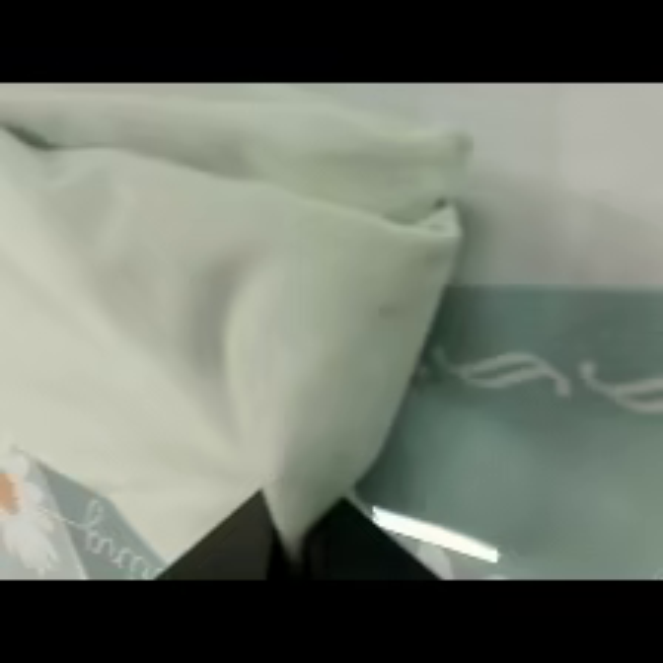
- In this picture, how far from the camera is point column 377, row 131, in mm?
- around 146 millimetres
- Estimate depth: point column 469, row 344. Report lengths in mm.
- around 152 millimetres
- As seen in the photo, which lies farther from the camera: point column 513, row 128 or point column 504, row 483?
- point column 504, row 483
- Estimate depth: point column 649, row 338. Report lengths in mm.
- around 127 millimetres
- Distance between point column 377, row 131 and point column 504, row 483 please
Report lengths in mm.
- around 85 millimetres
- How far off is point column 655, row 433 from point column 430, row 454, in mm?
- around 51 millimetres
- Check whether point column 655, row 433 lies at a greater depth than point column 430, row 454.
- no
